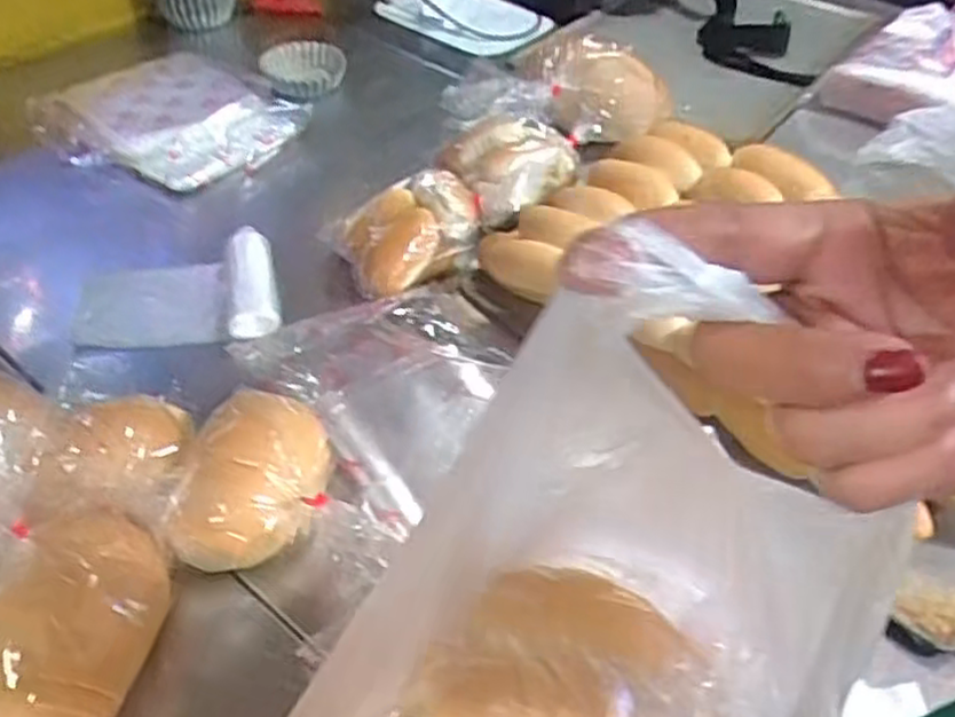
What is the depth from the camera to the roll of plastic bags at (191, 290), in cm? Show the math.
Edge pixels: (74, 319), (277, 285)
Physical span parallel to the image plane ~ 17.4 cm
Apparent span = sqrt((277 - 74)**2 + (319 - 285)**2) = 206 px
Focal length ~ 850 px
Depth = focal length * physical span / apparent span = 850 * 17.4 / 206 = 71.8 cm
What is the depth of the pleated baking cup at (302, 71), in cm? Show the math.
Edge pixels: (258, 69), (347, 69)
Physical span parallel to the image plane ~ 10.2 cm
Apparent span = 347 - 258 = 89 px
Depth = focal length * physical span / apparent span = 850 * 10.2 / 89 = 97.4 cm
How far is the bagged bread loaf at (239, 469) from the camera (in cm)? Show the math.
Edge pixels: (248, 389), (248, 568)
Physical span parallel to the image plane ~ 11.5 cm
Apparent span = 568 - 389 = 179 px
Depth = focal length * physical span / apparent span = 850 * 11.5 / 179 = 54.6 cm
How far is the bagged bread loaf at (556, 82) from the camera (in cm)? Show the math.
Edge pixels: (442, 95), (669, 95)
Physical span parallel to the image plane ~ 22.7 cm
Apparent span = 669 - 442 = 227 px
Depth = focal length * physical span / apparent span = 850 * 22.7 / 227 = 85.0 cm
